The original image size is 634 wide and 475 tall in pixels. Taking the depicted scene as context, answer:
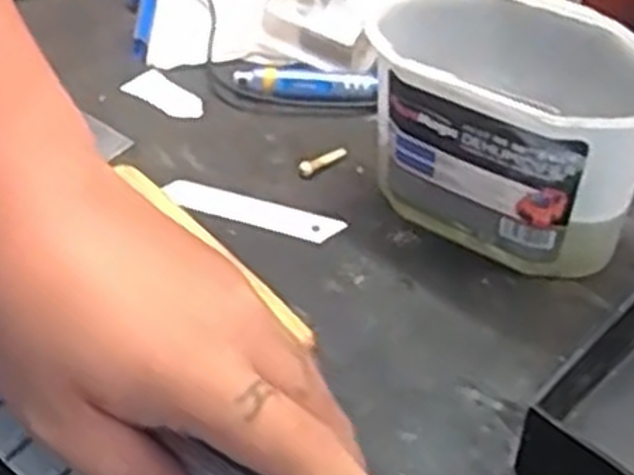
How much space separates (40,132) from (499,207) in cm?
22.9

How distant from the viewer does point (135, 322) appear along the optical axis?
0.297 meters

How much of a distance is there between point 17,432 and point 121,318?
116 millimetres

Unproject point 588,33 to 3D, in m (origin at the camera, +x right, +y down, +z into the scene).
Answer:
(0.125, -0.095, 0.469)

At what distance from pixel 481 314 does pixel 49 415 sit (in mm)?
240

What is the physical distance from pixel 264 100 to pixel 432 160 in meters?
0.152

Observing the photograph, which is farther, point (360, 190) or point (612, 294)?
point (360, 190)

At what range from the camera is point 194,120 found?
1.929 feet

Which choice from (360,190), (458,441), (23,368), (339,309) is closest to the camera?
(23,368)

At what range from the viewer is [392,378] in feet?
1.444

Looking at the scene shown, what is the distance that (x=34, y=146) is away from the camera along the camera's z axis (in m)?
0.321

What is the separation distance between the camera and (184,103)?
0.595 metres

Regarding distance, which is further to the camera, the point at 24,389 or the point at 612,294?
the point at 612,294

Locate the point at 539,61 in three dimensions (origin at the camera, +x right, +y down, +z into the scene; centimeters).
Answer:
(10.2, -8.2, 46.5)

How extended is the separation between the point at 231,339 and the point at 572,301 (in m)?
0.229

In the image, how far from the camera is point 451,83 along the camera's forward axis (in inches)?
17.34

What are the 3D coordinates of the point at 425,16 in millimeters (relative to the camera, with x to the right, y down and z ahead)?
(52, -109, 488)

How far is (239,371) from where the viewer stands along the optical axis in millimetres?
300

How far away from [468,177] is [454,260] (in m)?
0.052

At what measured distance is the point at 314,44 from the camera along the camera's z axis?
61.7cm

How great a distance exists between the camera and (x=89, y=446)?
30.4 centimetres

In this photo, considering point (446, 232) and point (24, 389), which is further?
point (446, 232)

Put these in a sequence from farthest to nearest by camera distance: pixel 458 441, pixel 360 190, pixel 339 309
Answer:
1. pixel 360 190
2. pixel 339 309
3. pixel 458 441
